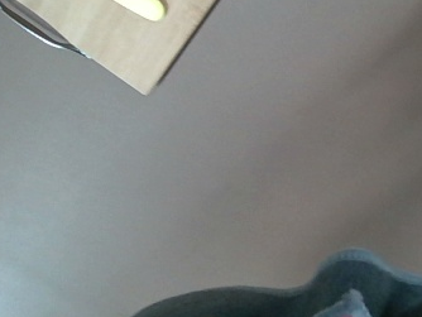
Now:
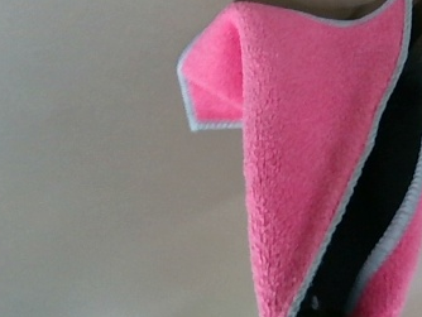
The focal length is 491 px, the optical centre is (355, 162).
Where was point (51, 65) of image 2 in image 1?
[223, 159]
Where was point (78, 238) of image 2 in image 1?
[239, 275]
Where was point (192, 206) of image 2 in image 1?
[312, 245]
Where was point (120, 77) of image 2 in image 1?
[262, 161]
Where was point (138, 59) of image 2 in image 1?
[271, 149]
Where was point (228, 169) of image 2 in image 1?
[333, 215]
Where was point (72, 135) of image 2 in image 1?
[235, 202]
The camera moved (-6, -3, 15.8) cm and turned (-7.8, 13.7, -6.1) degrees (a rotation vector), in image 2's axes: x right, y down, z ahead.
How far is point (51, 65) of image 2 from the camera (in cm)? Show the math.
Same point in image 1: (223, 159)
Lens distortion: too large to triangulate
Estimated depth ~ 31.2 cm
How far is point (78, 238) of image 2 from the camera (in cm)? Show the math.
Same point in image 1: (239, 275)
Lens distortion: small
Corrected for the turn = (239, 275) rotated by (7.8, -13.7, 6.1) degrees = (100, 193)
Shift in y = 193 - 238 = -45 px
Pixels from centre = 193 - 162 = 31 px
Depth = (focal length * move down - pixels from centre * move ahead) / shift = (491 * (-3) - 31 * 15.8) / (-45) = (-1473 - 489.8) / (-45) = -1962.8 / (-45) = 43.6 cm
